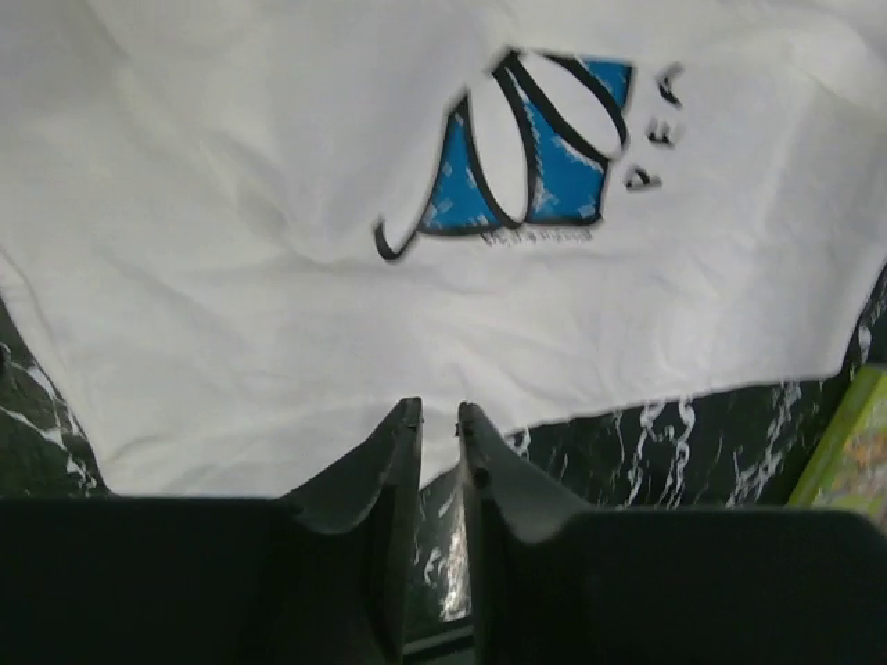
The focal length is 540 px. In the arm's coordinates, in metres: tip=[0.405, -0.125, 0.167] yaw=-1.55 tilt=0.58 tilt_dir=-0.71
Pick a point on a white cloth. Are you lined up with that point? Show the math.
White cloth: pixel (208, 155)
Spot straight below the gripper: (320, 254)
Offset right in the image ≈ -0.046 m
Offset up in the image ≈ 0.051 m
Image right, in the arm's axes = (cos(yaw), sin(yaw)) = (cos(-1.55), sin(-1.55)) = (0.021, -1.000)
Image up, in the arm's axes = (-sin(yaw), cos(yaw)) = (1.000, 0.021)
Move = offset right × image right + offset up × image up = -0.046 × (0.021, -1.000) + 0.051 × (1.000, 0.021) = (0.050, 0.047) m
Goal = tip + move = (0.405, -0.125) + (0.050, 0.047) = (0.455, -0.078) m
Distance to move = √(0.050² + 0.047²) = 0.069 m
Lined up (within 0.02 m)? 0.069 ≥ 0.02, so no
